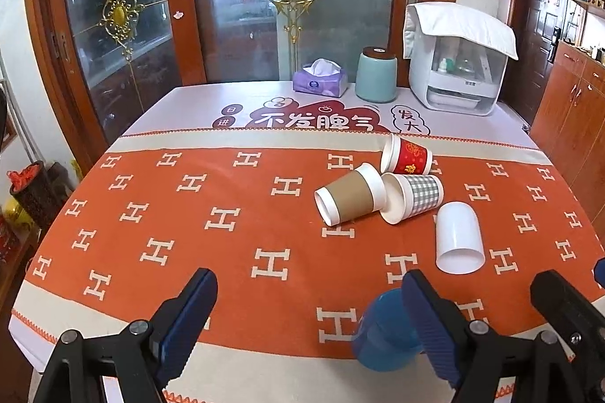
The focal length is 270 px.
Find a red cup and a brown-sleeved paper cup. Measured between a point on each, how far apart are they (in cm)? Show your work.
Red cup: pixel (402, 156), depth ≈ 43.7 cm
Brown-sleeved paper cup: pixel (355, 195), depth ≈ 36.8 cm
Offset in the image plane ≈ 11.2 cm
Depth offset = 43.7 - 36.8 = 6.9 cm
Total distance = sqrt(offset in the image plane^2 + depth offset^2) = sqrt(11.2^2 + 6.9^2) = 13.2 cm
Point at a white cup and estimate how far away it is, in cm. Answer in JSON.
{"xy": [459, 241], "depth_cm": 30.7}
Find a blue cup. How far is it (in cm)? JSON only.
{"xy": [385, 342], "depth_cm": 19.6}
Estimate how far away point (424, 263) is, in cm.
34.8
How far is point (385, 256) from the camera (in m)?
0.359
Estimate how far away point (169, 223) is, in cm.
39.8
